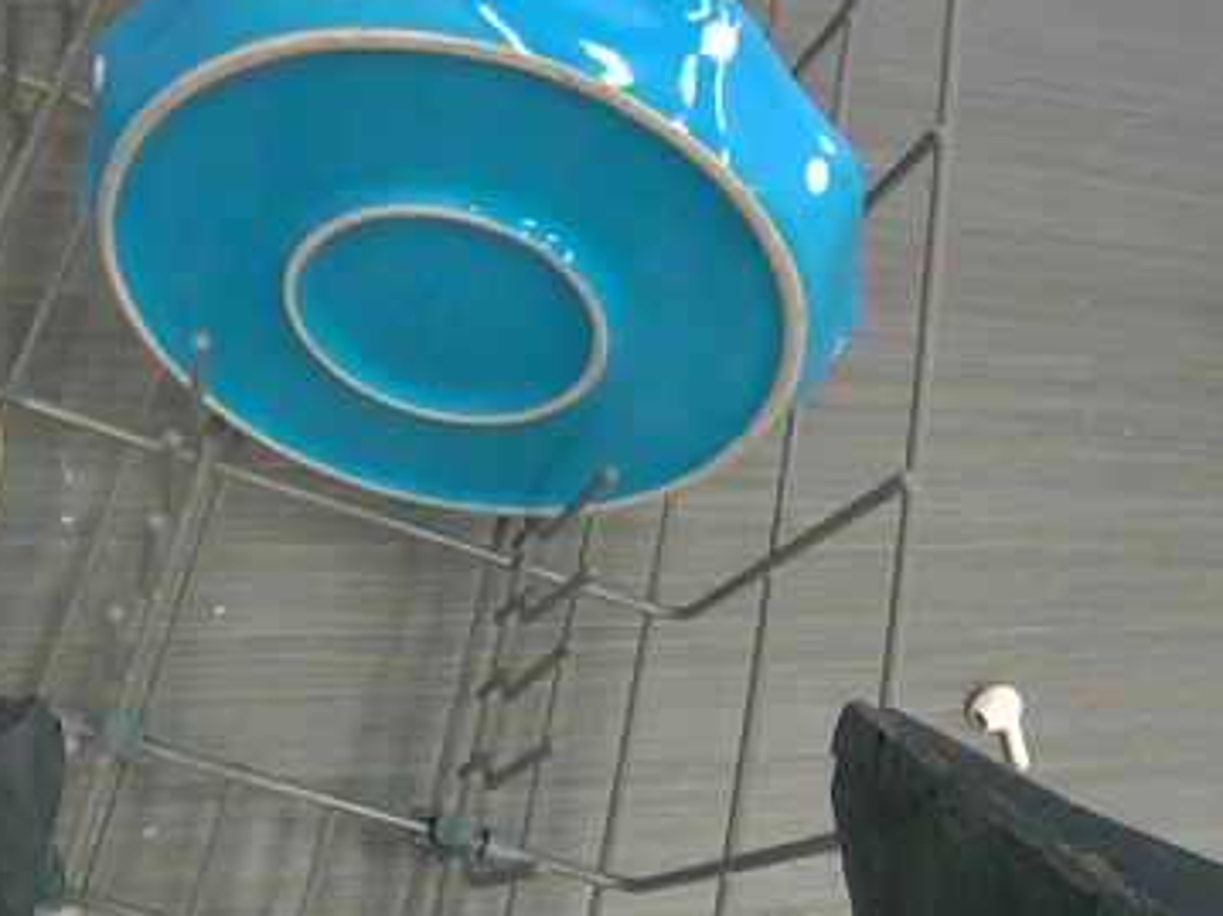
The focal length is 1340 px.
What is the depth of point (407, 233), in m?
0.30
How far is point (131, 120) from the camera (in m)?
0.29
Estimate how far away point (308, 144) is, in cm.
28.3
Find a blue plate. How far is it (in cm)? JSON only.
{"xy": [495, 206], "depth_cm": 28.8}
